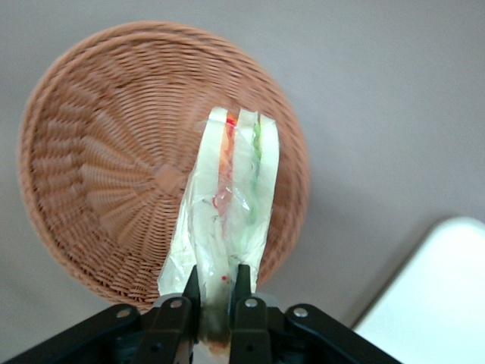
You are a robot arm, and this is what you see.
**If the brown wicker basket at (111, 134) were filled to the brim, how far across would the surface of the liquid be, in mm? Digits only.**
267

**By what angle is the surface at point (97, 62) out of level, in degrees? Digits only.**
55

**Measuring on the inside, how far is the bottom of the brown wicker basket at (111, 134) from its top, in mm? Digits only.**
45

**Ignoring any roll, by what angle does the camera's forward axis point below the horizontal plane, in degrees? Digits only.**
78

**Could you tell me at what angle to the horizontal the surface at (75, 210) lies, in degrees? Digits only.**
56

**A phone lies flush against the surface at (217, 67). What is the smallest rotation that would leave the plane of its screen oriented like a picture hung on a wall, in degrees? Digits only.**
33

